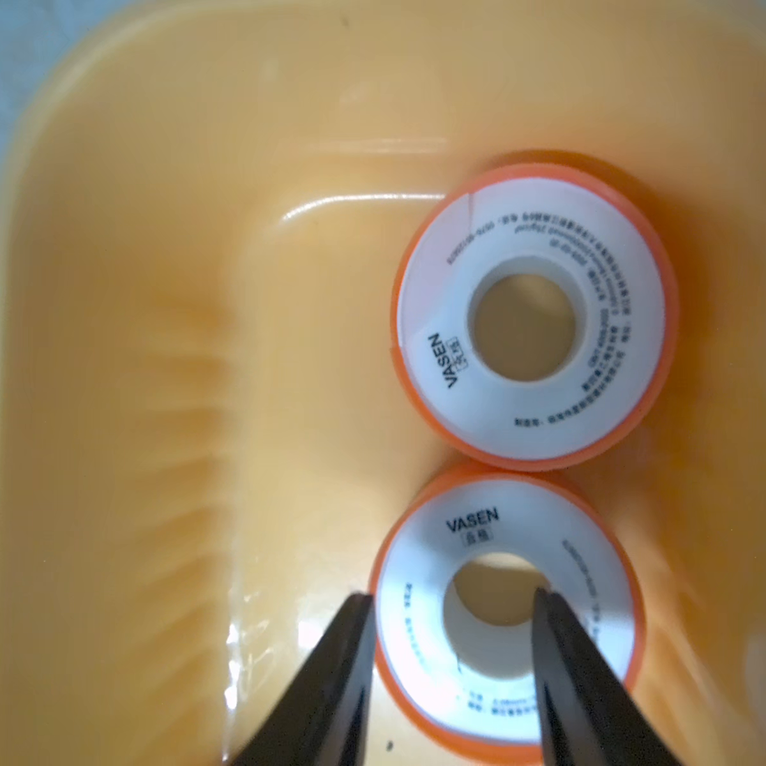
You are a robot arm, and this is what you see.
Determine the left-right offset of the white-faced spool at column 452, row 663 from the fingertips. [cm] Just the number. Positive means left.
-0.4
For the gripper to line up with the white-faced spool at column 452, row 663, what vertical move in the end effector's frame is needed? [cm] Just the number. Positive means down.
2.3
